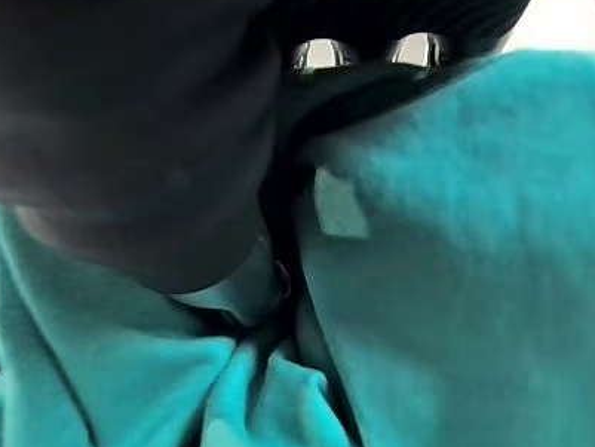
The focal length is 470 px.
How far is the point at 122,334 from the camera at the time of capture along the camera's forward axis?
8.6 cm

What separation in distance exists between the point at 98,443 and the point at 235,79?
70 mm

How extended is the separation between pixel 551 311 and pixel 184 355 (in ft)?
0.225

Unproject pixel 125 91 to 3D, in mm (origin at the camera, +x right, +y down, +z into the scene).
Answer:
(-22, -17, 65)

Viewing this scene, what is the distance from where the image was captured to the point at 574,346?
0.083 m

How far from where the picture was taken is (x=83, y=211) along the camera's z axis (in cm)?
8.0

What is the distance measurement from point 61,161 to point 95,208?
0.011m

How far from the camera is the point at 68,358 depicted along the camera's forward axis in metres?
0.084

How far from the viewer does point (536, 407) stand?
8.4cm

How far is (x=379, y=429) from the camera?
0.081 m

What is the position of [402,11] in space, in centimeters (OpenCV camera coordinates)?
(1.9, -3.7, 8.8)

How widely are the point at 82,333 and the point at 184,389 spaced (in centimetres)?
2.1

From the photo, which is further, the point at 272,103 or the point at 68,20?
the point at 272,103

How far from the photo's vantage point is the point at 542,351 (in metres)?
0.083

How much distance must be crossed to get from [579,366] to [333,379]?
4.6 centimetres

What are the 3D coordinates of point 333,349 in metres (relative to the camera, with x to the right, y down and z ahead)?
(0.006, 0.023, 0.083)

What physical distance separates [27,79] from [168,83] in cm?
1.6

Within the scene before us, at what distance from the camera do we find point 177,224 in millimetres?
84

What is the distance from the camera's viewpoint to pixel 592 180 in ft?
0.266
